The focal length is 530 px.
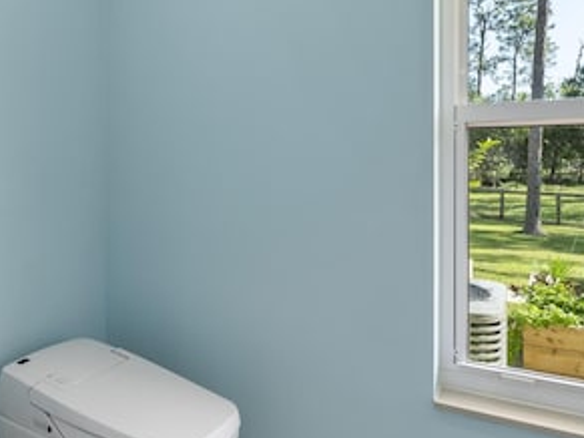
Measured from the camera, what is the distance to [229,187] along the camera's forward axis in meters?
1.77

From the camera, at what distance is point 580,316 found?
1618 mm

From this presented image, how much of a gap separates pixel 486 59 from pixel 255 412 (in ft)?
4.18

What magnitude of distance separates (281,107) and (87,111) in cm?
73

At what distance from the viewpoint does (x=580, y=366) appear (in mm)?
1621

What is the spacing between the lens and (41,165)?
165 centimetres

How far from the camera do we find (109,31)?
6.17ft

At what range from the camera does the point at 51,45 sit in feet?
5.42

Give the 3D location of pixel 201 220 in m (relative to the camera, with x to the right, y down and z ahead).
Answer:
(-0.32, 0.00, 1.82)

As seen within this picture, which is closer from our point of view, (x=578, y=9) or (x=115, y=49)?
(x=578, y=9)

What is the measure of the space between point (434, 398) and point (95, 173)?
4.27 feet

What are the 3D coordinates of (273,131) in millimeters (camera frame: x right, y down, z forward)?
(-68, -279, 1699)

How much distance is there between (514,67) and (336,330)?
35.0 inches

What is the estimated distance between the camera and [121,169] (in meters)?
1.92

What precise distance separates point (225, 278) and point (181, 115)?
0.58m

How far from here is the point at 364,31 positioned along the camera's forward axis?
5.18 feet

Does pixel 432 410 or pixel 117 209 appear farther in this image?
pixel 117 209

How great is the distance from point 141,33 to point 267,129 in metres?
0.62

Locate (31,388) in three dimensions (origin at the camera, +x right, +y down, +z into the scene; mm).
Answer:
(-720, 470, 1401)

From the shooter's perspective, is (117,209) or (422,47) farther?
(117,209)

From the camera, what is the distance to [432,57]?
153cm
